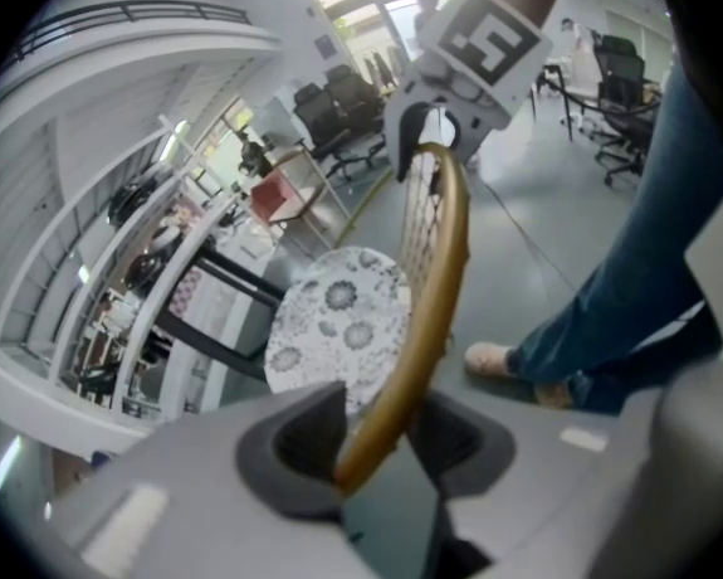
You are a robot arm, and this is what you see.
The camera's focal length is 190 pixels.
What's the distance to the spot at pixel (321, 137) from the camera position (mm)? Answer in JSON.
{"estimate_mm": 1842}

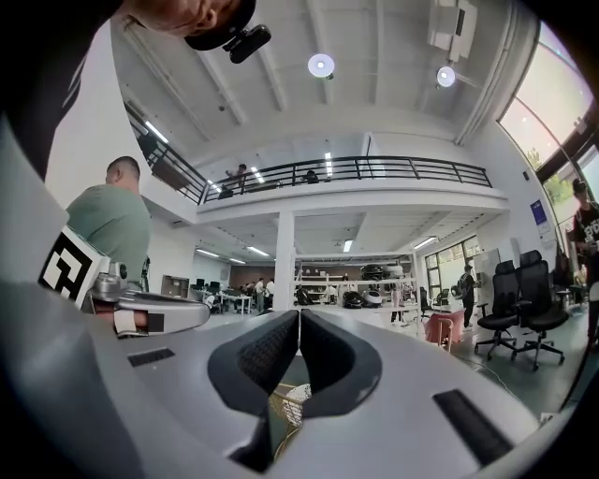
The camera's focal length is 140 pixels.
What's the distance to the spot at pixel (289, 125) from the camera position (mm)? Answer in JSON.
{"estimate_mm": 2917}

